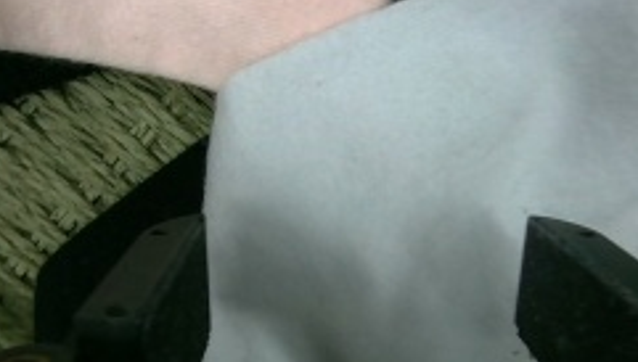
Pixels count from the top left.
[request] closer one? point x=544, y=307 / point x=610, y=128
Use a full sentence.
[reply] Between point x=610, y=128 and point x=544, y=307, the nearer to the camera turns out to be point x=544, y=307.
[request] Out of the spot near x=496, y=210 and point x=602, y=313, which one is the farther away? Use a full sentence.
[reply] Looking at the spot near x=496, y=210 and point x=602, y=313, the one further back is the spot near x=496, y=210.
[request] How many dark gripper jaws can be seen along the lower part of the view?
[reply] Two.
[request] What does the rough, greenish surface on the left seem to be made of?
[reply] It looks like woven straw or a similar plant fibre.
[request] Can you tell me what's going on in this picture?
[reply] A smooth, pale grey-blue surface fills much of the view between two dark gripper jaws, with a woven greenish surface at the left and a patch of what looks like skin along the top.
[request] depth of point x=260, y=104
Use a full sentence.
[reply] The distance from the camera to point x=260, y=104 is 0.113 meters.
